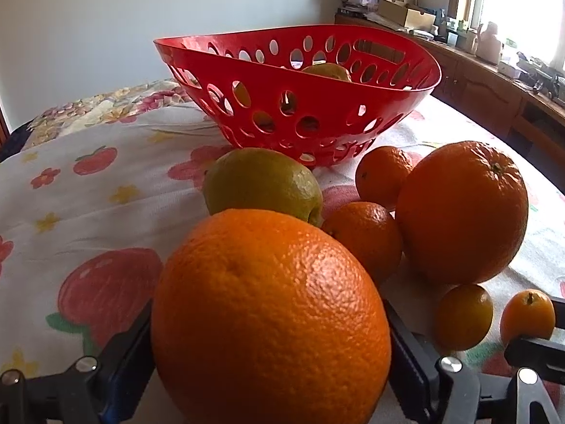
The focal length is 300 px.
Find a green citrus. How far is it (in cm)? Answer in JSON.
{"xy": [263, 186], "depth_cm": 14.2}
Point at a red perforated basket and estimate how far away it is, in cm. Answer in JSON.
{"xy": [296, 96], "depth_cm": 14.9}
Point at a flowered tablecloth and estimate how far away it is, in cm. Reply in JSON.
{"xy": [45, 212], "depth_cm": 19.9}
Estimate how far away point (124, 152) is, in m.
0.263
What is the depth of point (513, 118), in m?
0.906
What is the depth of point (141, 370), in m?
0.081
